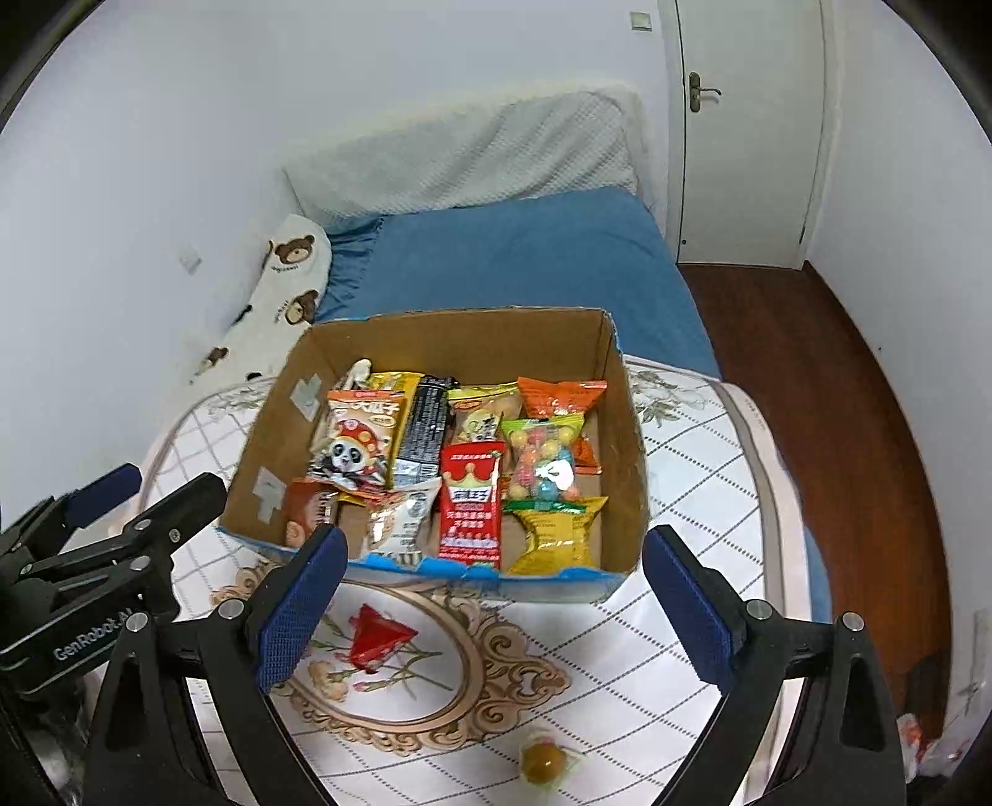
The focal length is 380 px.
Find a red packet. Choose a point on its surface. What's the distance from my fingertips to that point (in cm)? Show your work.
Where the fingertips would meet: at (496, 524), depth ≈ 12.9 cm
Red packet: at (472, 503), depth ≈ 32.2 cm
Forward = object depth − fingertip depth = 32.2 − 12.9 = 19.3 cm
Right of the fingertips ≈ -1.9 cm
Down from the fingertips ≈ 3.6 cm
Total distance = √(forward² + right² + down²) = √(19.3² + (-1.9)² + 3.6²) = 19.7 cm
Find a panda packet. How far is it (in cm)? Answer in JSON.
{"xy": [357, 447], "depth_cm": 33.3}
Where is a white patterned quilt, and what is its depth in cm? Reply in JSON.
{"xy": [701, 472], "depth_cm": 33.6}
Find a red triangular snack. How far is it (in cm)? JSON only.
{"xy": [376, 639], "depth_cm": 28.1}
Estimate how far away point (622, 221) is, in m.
1.138
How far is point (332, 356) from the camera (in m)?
0.420
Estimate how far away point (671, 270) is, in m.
0.968
